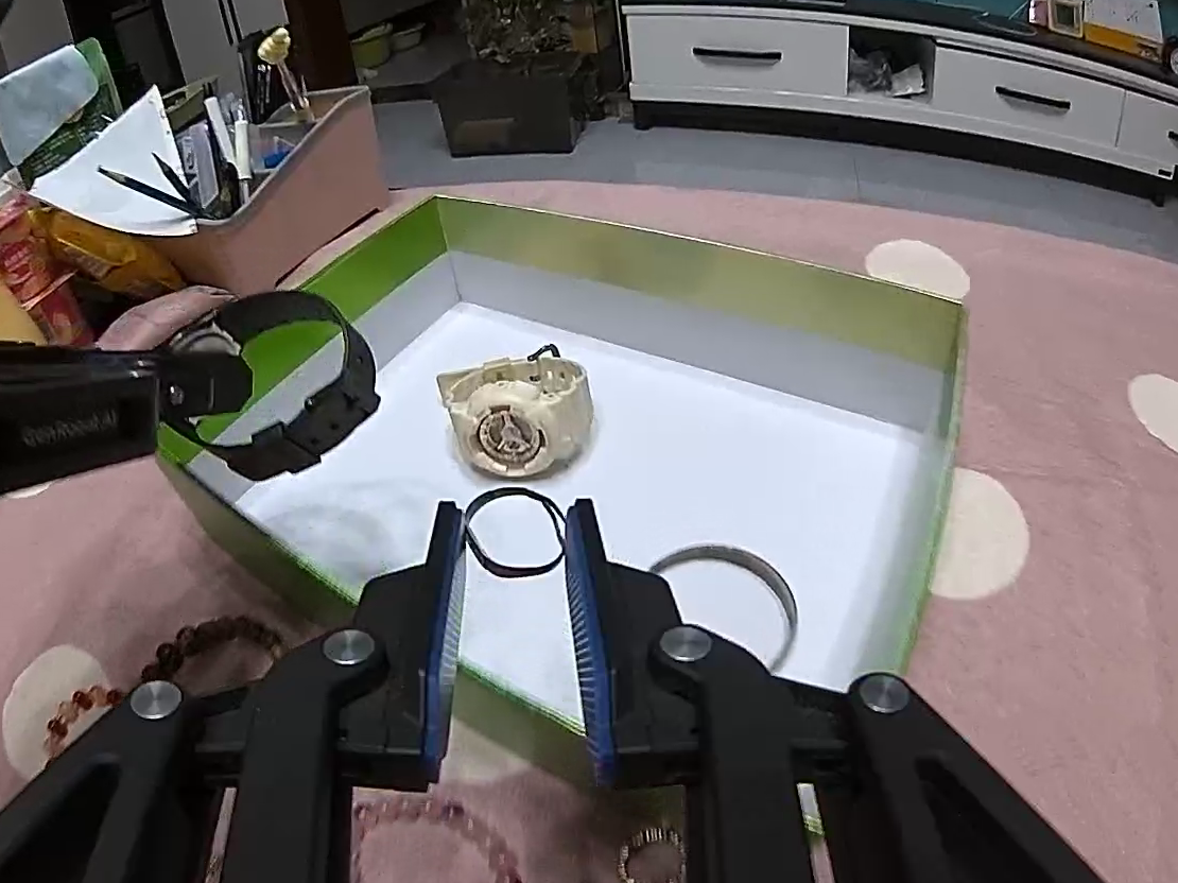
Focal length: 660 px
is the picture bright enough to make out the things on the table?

yes, it's well lit enough

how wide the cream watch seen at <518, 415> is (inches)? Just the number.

2.4

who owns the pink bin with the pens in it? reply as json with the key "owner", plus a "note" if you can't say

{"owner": null, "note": "can't tell who owns it from a photo"}

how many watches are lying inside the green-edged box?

just one

